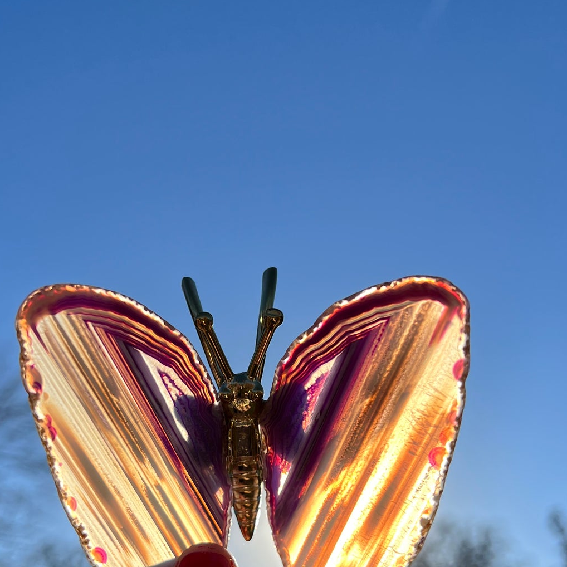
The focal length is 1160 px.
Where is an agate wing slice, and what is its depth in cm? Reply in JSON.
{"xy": [365, 438], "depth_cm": 29.6}
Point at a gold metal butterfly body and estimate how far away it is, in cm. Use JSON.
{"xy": [239, 399], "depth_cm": 28.3}
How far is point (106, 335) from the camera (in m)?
0.288
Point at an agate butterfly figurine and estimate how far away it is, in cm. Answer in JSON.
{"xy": [245, 441], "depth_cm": 28.6}
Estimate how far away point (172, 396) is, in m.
0.291
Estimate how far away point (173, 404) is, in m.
0.291
